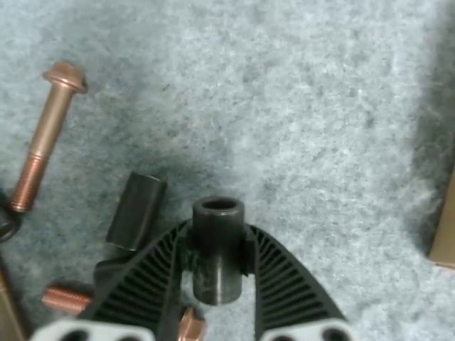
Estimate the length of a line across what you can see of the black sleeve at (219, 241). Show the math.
Physical size ~ 3.9 cm
Edges: (219, 197), (219, 305)
Apparent size = 305 - 197 = 108 px
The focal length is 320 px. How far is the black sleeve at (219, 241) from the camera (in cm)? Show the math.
Depth = focal length * physical size / apparent size = 320 * 3.9 / 108 = 11.6 cm
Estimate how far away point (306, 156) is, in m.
0.156
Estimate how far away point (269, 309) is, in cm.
8.5
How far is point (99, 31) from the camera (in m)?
0.171
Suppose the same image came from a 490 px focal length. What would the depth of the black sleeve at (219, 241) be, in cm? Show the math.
Depth = focal length * physical size / apparent size = 490 * 3.9 / 108 = 17.7 cm
